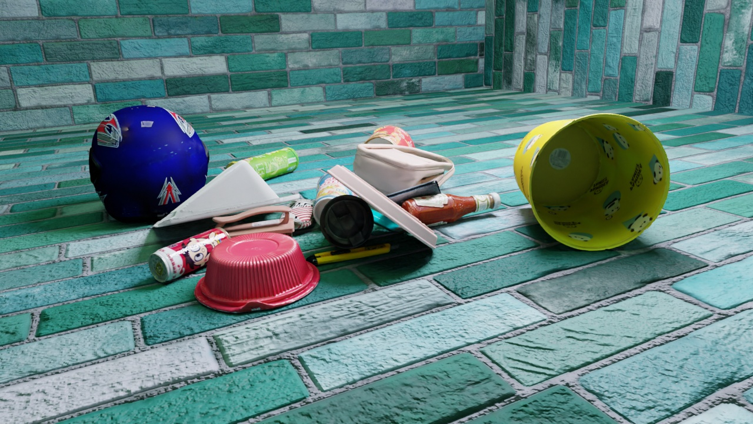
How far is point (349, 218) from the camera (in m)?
0.918
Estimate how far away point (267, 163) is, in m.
1.431
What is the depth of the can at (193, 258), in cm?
90.4
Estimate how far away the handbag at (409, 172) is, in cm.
123.7
